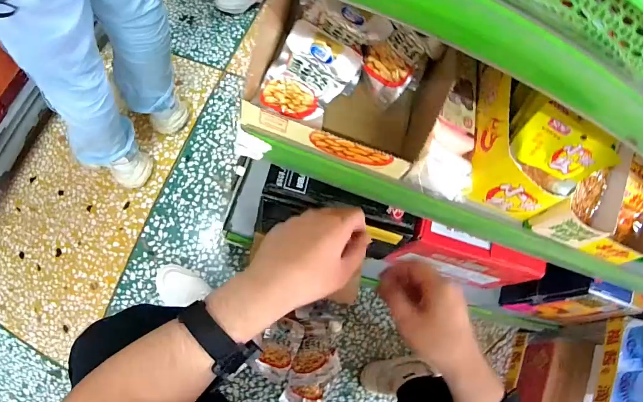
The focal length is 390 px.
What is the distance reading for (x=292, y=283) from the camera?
318 millimetres

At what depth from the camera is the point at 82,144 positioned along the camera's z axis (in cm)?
61.3

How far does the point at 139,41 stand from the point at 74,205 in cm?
43.3

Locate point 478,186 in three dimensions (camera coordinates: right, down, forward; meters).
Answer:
(0.182, -0.013, 0.423)

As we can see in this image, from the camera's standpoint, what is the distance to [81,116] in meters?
0.541

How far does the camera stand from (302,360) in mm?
731

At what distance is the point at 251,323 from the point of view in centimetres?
29.8

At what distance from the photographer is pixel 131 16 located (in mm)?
509

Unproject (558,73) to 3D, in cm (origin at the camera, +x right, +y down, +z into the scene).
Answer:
(16.3, -7.9, 21.6)

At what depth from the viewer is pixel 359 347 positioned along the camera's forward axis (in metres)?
0.832

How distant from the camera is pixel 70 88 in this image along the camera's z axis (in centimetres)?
47.6

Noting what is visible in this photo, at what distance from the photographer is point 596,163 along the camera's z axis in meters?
0.323

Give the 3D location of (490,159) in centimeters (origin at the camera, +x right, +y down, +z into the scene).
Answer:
(18.6, -4.0, 39.5)

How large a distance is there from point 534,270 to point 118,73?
0.854 metres
